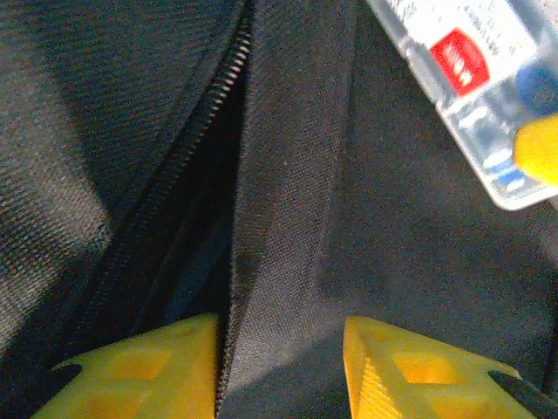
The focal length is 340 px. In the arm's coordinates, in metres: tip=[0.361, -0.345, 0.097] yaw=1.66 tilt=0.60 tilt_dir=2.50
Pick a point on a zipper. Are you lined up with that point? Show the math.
Zipper: at (123, 288)
Where the gripper would land if it went straight down: (266, 318)
Offset right in the image ≈ -0.040 m
Offset up in the image ≈ 0.017 m
Image right, in the arm's axes = (cos(yaw), sin(yaw)) = (cos(1.66), sin(1.66)) = (-0.089, 0.996)
Image up, in the arm's axes = (-sin(yaw), cos(yaw)) = (-0.996, -0.089)
Move = offset right · image right + offset up · image up = -0.040 · (-0.089, 0.996) + 0.017 · (-0.996, -0.089) = (-0.013, -0.041) m
Target = tip + move = (0.361, -0.345) + (-0.013, -0.041) = (0.348, -0.386) m
Distance to move = √((-0.013)² + (-0.041)²) = 0.043 m
Lined up (within 0.02 m)? 0.043 ≥ 0.02, so no
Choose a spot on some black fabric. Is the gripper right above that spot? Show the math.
Black fabric: at (367, 217)
Where the gripper would land if it went straight down: (266, 318)
Offset right in the image ≈ 0.047 m
Offset up in the image ≈ 0.029 m
Image right, in the arm's axes = (cos(yaw), sin(yaw)) = (cos(1.66), sin(1.66)) = (-0.089, 0.996)
Image up, in the arm's axes = (-sin(yaw), cos(yaw)) = (-0.996, -0.089)
Move = offset right · image right + offset up · image up = 0.047 · (-0.089, 0.996) + 0.029 · (-0.996, -0.089) = (-0.033, 0.044) m
Target = tip + move = (0.361, -0.345) + (-0.033, 0.044) = (0.328, -0.301) m
Distance to move = √((-0.033)² + 0.044²) = 0.055 m
Lined up (within 0.02 m)? 0.055 ≥ 0.02, so no
